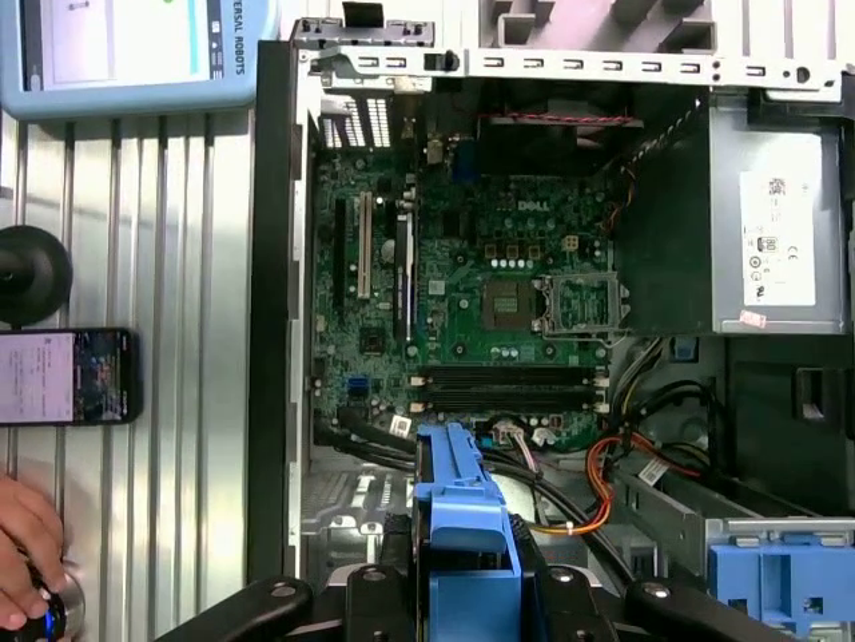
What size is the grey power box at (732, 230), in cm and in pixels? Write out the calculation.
Actual size ≈ 13.9 cm
Endpoints: (732, 96), (732, 333)
Size in pixels = 333 − 96 = 237 px
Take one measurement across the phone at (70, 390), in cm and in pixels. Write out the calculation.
Actual size ≈ 7.8 cm
Endpoints: (69, 330), (71, 425)
Size in pixels = √((71 − 69)² + (425 − 330)²) = 95 px
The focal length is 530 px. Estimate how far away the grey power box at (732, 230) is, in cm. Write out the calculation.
Distance = focal length × actual size / size in pixels = 530 × 13.9 / 237 = 31.1 cm
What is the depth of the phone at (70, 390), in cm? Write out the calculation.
Distance = focal length × actual size / size in pixels = 530 × 7.8 / 95 = 43.5 cm
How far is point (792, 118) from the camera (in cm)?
30.3
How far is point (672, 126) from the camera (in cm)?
34.8
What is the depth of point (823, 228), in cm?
30.4
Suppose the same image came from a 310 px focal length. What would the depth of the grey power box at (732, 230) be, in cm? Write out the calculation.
Distance = focal length × actual size / size in pixels = 310 × 13.9 / 237 = 18.2 cm
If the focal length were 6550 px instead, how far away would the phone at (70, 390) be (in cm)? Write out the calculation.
Distance = focal length × actual size / size in pixels = 6550 × 7.8 / 95 = 537.8 cm
